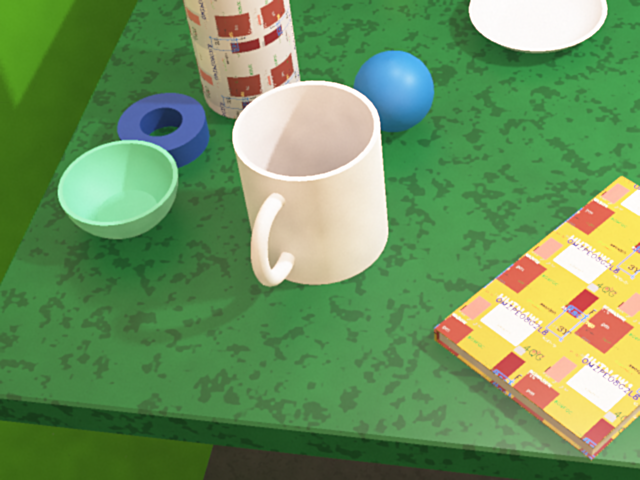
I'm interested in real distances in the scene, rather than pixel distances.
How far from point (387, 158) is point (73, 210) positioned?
0.731 ft

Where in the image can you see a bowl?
(119, 188)

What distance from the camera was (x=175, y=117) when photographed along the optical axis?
2.852 ft

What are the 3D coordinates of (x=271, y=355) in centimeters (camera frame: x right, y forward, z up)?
(-3.0, 72.2, -7.2)

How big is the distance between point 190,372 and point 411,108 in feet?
0.802

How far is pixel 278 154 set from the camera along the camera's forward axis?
0.783 m

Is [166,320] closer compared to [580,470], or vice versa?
[580,470]

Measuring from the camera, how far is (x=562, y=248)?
74.1 centimetres

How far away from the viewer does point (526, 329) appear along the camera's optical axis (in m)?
0.701

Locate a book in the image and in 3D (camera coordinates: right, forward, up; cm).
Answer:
(565,324), at (14.7, 70.0, -5.1)

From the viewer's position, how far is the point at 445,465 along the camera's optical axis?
2.240 feet

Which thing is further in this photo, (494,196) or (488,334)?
(494,196)

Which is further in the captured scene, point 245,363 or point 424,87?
point 424,87

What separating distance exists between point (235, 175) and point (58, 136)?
362 millimetres

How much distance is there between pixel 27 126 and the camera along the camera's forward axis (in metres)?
1.069

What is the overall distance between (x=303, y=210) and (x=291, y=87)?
9.0 centimetres

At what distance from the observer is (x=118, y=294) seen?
76.9 centimetres

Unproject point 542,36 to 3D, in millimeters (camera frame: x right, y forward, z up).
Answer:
(172, 902, 157)

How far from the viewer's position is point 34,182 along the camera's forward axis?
42.99 inches
